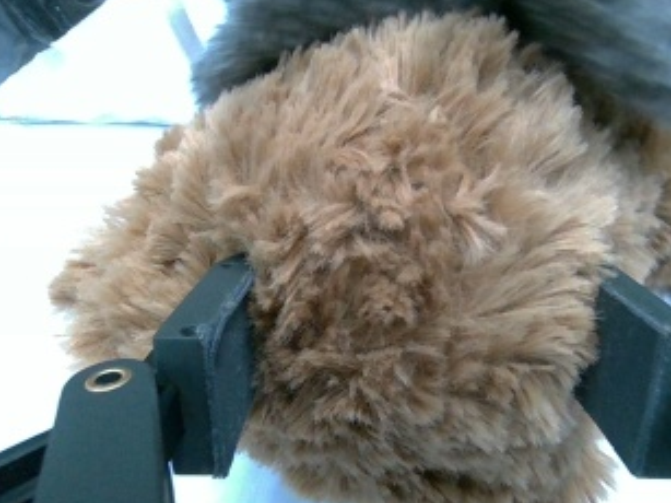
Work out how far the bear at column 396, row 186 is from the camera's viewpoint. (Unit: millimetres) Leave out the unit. 76
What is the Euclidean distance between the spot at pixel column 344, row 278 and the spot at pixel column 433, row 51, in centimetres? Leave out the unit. 4
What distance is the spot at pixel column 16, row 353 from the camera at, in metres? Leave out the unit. 0.22
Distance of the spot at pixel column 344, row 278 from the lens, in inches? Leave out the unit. 3
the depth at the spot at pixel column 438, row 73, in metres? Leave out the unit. 0.08
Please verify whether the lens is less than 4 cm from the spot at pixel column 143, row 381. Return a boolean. False
